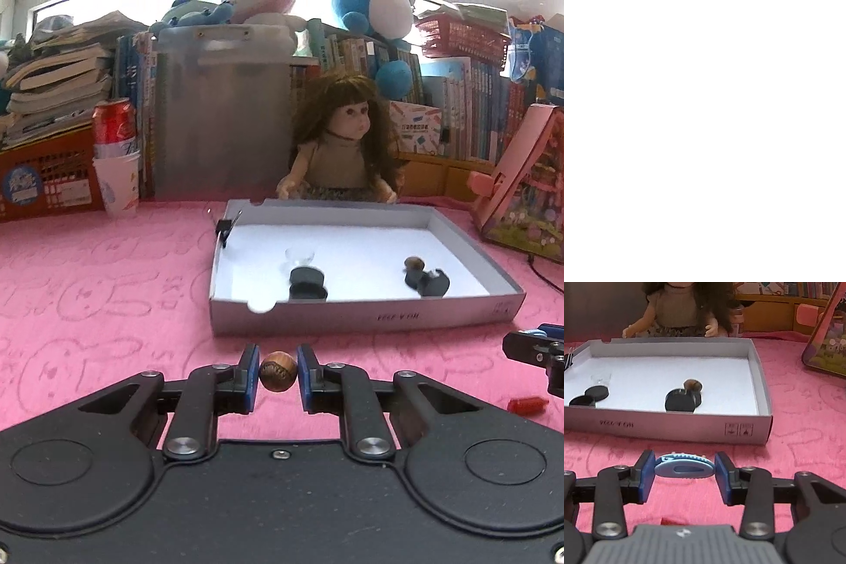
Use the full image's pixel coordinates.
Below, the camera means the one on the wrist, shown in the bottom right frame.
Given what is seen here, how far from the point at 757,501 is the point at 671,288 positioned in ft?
1.48

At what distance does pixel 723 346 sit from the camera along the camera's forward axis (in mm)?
419

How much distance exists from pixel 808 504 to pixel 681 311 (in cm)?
45.0

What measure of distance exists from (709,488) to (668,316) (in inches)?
14.50

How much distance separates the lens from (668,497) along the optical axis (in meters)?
0.20

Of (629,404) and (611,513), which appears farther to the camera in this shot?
(629,404)

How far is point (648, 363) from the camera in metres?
0.41

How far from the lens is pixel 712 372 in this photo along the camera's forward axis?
38.0 centimetres

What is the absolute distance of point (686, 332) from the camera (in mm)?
470

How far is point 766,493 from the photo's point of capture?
0.264 ft

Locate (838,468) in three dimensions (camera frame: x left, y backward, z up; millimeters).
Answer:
(-130, -221, -46)

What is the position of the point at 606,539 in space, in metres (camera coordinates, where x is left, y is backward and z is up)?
(0.023, -0.055, -0.029)

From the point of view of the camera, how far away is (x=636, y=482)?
0.316ft

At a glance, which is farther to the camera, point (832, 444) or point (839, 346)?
point (839, 346)

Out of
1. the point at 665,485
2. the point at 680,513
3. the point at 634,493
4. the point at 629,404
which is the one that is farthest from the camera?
the point at 629,404

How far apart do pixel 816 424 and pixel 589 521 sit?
0.25 m

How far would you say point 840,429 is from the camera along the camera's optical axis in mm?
269
